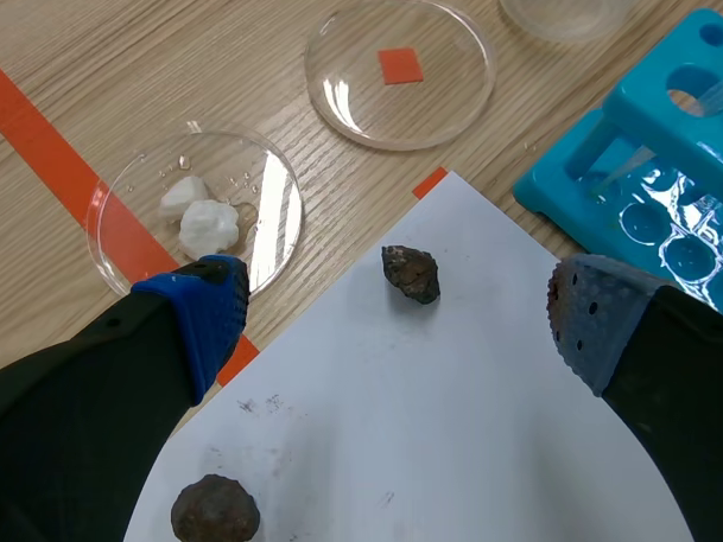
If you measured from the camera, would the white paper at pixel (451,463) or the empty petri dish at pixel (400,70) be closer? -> the white paper
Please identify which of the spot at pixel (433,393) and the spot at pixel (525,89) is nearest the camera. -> the spot at pixel (433,393)
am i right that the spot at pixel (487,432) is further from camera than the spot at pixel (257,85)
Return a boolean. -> false
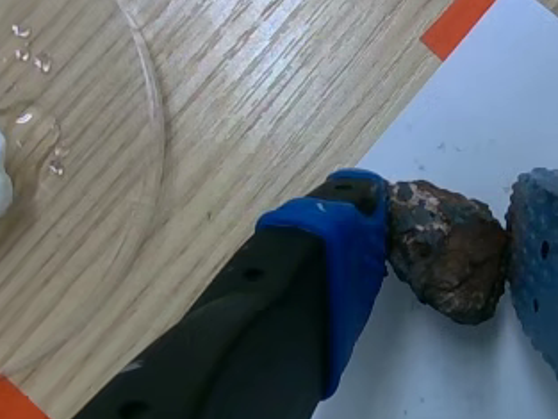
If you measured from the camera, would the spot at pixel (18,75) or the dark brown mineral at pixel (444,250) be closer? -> the dark brown mineral at pixel (444,250)
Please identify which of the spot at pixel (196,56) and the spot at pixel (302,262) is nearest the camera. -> the spot at pixel (302,262)
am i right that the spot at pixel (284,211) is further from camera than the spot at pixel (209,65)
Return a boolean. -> false
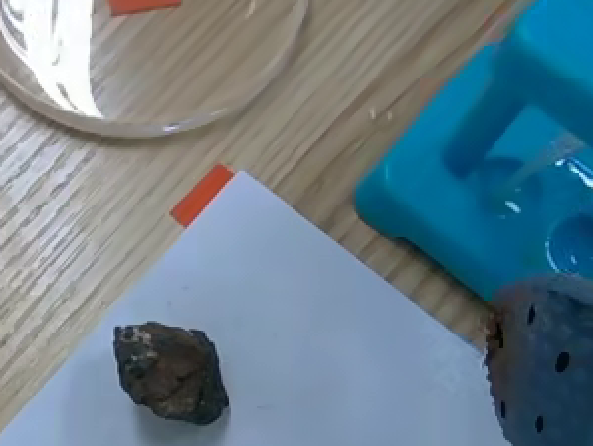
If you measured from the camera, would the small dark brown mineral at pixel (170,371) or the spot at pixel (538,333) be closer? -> the spot at pixel (538,333)
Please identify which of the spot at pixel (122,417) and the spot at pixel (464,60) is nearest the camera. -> the spot at pixel (122,417)
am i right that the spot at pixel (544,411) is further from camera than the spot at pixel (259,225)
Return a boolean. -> false
